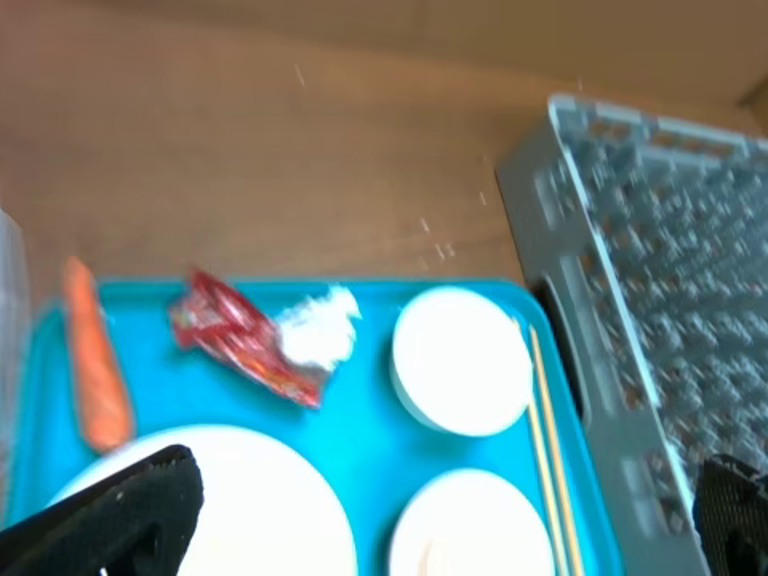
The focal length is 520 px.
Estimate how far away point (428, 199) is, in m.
0.543
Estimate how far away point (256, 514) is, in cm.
34.2
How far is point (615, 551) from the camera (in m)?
0.431
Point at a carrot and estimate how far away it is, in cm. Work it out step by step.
Location: (104, 407)
Endpoints: (87, 267), (110, 450)
Span in pixels = sqrt((110 - 87)**2 + (450 - 267)**2) = 184 px
Actual span ~ 12.2 cm
Distance from the camera = focal length * actual span / span in pixels = 520 * 12.2 / 184 = 34.5 cm
